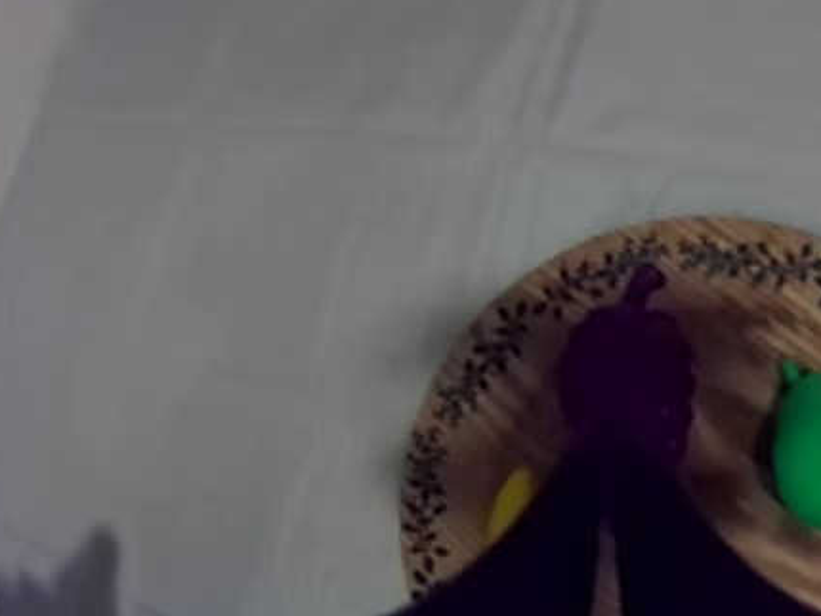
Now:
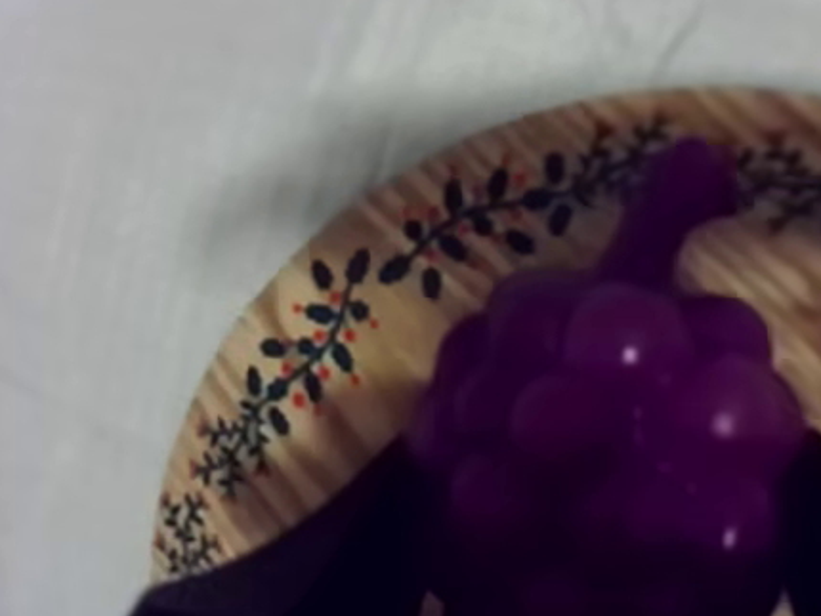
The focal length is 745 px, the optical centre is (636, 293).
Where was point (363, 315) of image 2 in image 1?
[525, 330]
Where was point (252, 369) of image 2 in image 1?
[469, 360]
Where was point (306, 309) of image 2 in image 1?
[497, 330]
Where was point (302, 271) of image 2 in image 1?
[493, 312]
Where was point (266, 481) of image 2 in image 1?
[476, 414]
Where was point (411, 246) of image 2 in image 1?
[546, 297]
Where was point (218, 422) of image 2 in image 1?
[449, 389]
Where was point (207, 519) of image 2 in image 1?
[441, 439]
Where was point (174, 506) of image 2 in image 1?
[421, 435]
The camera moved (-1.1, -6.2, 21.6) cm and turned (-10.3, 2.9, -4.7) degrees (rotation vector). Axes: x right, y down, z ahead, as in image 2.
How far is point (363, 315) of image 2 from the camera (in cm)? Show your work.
Match in image 1: (525, 330)
Lens distortion: too large to triangulate
Depth by eye ≈ 17.3 cm
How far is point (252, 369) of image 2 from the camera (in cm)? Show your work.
Match in image 1: (469, 360)
Lens distortion: too large to triangulate
Depth by eye ≈ 17.3 cm
